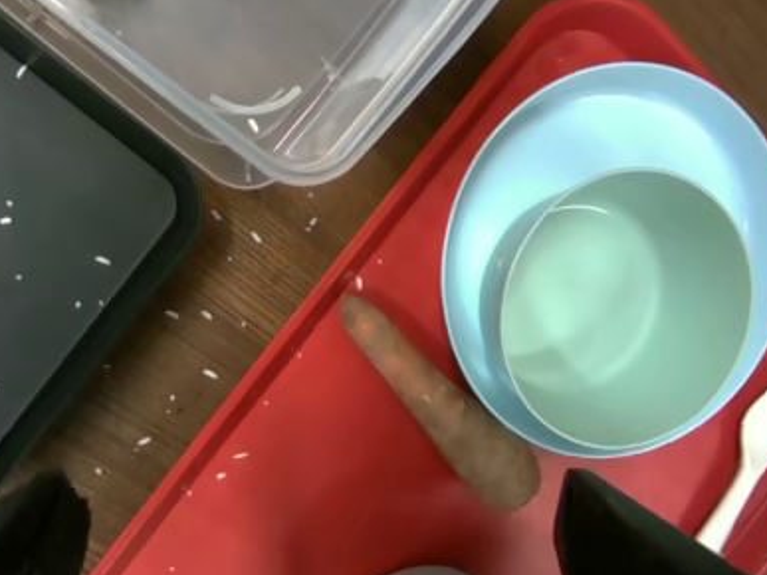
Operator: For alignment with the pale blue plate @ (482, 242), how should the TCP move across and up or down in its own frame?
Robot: Right: 0.075 m and down: 0.047 m.
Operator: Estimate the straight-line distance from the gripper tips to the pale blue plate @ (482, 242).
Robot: 0.226 m.
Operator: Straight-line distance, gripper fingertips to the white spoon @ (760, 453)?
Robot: 0.345 m.
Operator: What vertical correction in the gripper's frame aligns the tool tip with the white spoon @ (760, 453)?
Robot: Down: 0.163 m.
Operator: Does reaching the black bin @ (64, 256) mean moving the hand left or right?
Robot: Left.
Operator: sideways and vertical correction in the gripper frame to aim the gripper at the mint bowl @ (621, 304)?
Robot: Right: 0.150 m and down: 0.082 m.
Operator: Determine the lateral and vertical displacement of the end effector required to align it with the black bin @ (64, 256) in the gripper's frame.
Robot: Left: 0.108 m and down: 0.039 m.
